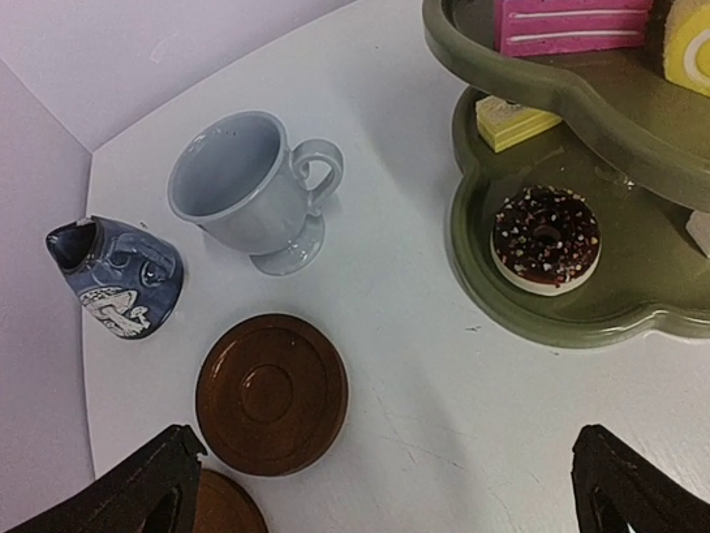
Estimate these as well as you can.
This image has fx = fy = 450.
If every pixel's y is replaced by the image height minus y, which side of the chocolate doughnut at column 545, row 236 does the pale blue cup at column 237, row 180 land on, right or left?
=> left
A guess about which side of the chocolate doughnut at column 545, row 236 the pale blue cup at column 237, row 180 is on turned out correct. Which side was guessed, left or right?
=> left
